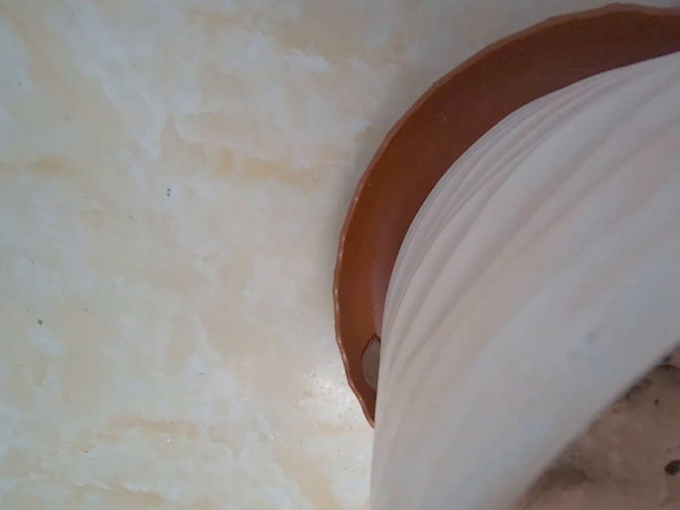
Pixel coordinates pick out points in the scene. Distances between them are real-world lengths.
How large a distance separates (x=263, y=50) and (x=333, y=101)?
0.106 feet

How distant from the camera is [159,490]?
0.853 ft

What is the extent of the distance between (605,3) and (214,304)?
20.3cm

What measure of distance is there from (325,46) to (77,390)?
20.4 cm

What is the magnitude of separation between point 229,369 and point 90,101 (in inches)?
5.01

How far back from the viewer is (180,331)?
228mm

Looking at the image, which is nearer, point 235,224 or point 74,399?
point 235,224

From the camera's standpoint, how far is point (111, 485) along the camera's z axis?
0.857 ft

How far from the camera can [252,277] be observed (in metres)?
0.217

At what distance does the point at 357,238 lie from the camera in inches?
7.65

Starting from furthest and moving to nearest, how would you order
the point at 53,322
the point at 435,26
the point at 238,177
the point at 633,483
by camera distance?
1. the point at 53,322
2. the point at 238,177
3. the point at 435,26
4. the point at 633,483

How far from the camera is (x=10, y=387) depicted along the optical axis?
24.5 centimetres

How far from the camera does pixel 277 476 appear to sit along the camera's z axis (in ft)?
0.825

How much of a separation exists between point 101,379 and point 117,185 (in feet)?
0.323

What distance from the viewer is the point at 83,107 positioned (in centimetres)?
20.1

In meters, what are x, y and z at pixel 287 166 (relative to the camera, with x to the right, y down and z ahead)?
(-0.022, -0.035, 0.202)

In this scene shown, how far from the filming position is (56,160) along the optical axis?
208mm

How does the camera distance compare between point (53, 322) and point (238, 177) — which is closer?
point (238, 177)

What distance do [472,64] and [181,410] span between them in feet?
0.688

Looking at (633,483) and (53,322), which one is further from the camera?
(53,322)

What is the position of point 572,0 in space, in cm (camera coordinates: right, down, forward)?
(8.9, -9.0, 17.7)

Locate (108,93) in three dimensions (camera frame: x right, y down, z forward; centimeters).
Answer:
(-9.4, -6.0, 19.8)

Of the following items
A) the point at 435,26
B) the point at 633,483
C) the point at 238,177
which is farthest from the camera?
the point at 238,177
